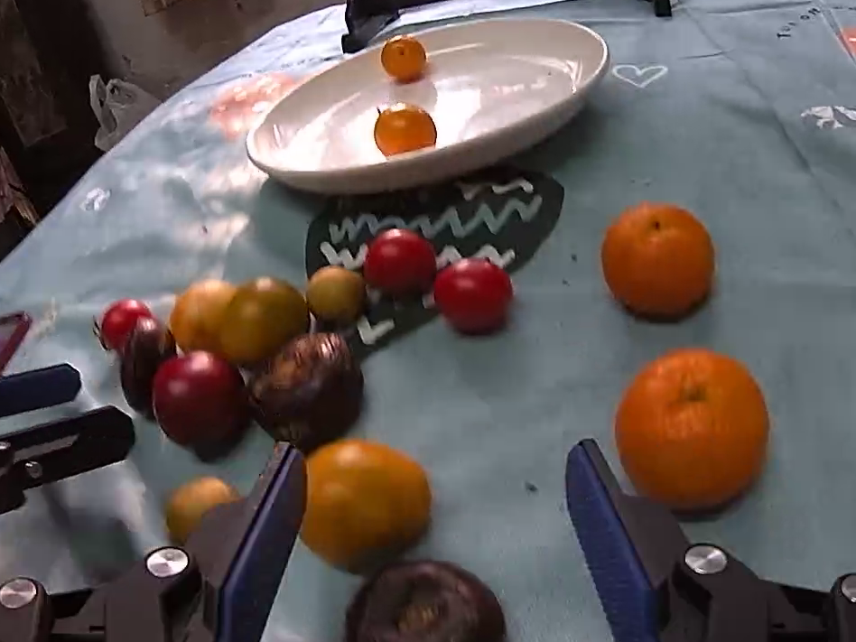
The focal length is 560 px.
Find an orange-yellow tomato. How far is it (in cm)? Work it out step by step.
Location: (404, 128)
Edge pixels: (374, 134), (432, 120)
Size in pixels = √((432 - 374)² + (134 - 120)²) = 60 px
Physical size ≈ 3.5 cm
Depth = focal length × physical size / size in pixels = 560 × 3.5 / 60 = 32.7 cm
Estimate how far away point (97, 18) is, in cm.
130.4
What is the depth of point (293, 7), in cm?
122.1
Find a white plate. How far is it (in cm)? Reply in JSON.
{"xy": [504, 83], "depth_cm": 38.4}
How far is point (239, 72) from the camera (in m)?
0.619
